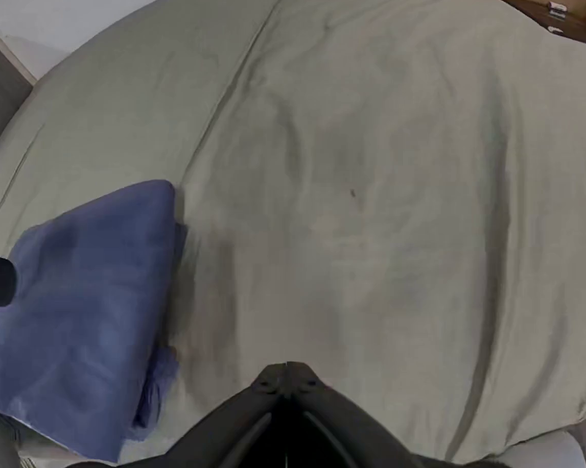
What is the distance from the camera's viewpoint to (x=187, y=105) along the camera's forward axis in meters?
0.288

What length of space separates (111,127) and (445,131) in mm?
380

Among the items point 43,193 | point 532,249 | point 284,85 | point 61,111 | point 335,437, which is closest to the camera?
point 335,437

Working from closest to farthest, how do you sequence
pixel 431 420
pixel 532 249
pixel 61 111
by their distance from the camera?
pixel 431 420 < pixel 532 249 < pixel 61 111

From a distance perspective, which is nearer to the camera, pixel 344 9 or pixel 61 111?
pixel 344 9

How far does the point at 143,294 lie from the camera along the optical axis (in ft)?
0.521

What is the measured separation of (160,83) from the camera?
33.6 centimetres

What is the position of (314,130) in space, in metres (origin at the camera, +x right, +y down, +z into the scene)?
(0.018, -0.084, 0.226)

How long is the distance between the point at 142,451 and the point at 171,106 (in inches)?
13.19

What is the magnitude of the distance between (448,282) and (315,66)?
24.2cm

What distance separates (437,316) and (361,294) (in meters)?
0.046

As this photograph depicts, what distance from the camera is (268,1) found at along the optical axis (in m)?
0.405

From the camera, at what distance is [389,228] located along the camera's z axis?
0.575ft

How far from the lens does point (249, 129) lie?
24.3 cm

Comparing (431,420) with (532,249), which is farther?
(532,249)

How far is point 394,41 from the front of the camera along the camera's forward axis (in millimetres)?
270

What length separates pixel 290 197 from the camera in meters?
0.201

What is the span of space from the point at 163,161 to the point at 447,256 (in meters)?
0.249

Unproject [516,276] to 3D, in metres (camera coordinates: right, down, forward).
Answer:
(0.134, 0.024, 0.140)

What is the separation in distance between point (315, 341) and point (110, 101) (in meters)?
0.444

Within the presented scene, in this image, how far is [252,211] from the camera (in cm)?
20.3

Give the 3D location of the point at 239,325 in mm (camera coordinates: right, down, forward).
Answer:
(-32, 55, 168)
